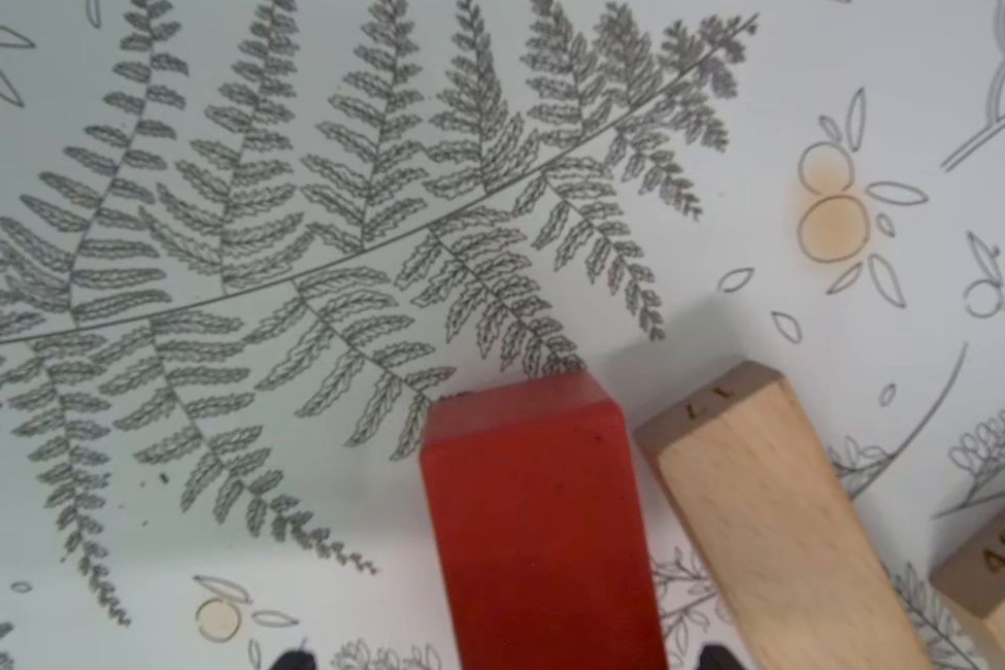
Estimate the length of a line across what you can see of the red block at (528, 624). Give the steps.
Real size ≈ 2.8 cm
Edges: (457, 638), (656, 600)
Apparent size = √((656 − 457)² + (638 − 600)²) = 203 px
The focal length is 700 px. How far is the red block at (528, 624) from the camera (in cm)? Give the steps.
Distance = focal length × real size ÷ apparent size = 700 × 2.8 ÷ 203 = 9.7 cm
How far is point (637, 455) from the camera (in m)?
0.123
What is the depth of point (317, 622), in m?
0.122
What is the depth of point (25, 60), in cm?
11.6
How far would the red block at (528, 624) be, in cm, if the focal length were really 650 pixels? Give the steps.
Distance = focal length × real size ÷ apparent size = 650 × 2.8 ÷ 203 = 9.0 cm
